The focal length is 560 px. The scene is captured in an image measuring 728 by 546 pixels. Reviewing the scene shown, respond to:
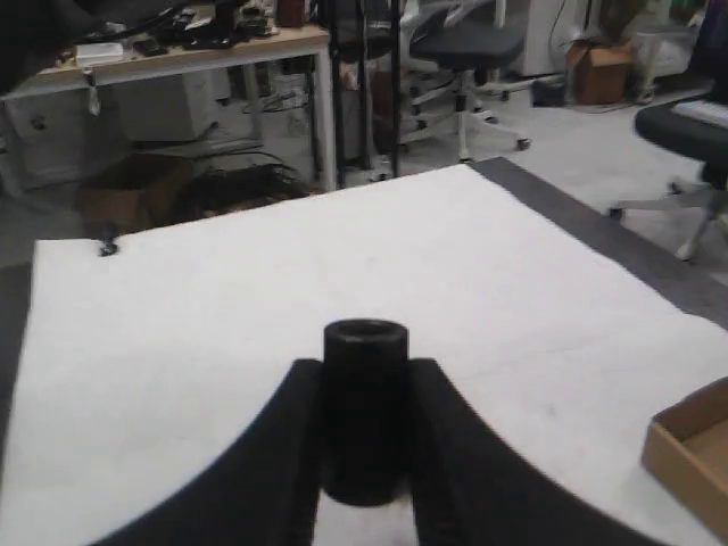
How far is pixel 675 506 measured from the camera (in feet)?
1.24

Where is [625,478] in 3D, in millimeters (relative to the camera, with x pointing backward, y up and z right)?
(-397, -162, 184)

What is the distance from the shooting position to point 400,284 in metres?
0.61

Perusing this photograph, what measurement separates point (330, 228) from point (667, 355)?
0.41 metres

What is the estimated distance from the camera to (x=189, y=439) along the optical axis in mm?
444

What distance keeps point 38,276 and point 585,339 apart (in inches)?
23.94

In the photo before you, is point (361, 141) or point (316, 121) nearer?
point (316, 121)

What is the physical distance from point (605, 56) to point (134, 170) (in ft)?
8.36

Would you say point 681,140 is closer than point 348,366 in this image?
No

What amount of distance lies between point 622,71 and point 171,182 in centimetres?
250.3

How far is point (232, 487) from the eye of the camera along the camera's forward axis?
7.2 centimetres

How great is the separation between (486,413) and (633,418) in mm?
112

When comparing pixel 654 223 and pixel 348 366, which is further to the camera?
pixel 654 223

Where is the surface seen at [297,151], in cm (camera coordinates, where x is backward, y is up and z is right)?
(-293.4, 50.6, -34.7)

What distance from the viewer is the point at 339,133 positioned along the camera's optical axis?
220.4 cm

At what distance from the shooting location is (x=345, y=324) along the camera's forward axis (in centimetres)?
11.3

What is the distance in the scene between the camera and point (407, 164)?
2.72 meters

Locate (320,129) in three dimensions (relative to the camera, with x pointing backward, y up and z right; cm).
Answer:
(-202.3, 43.1, -15.7)

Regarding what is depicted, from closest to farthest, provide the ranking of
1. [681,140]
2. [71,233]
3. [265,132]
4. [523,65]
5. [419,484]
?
1. [419,484]
2. [681,140]
3. [71,233]
4. [265,132]
5. [523,65]

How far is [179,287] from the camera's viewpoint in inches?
24.90

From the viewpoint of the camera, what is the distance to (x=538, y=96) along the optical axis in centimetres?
341.8

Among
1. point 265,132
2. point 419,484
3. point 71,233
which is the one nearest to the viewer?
point 419,484

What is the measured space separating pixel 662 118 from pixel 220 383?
187.1 centimetres
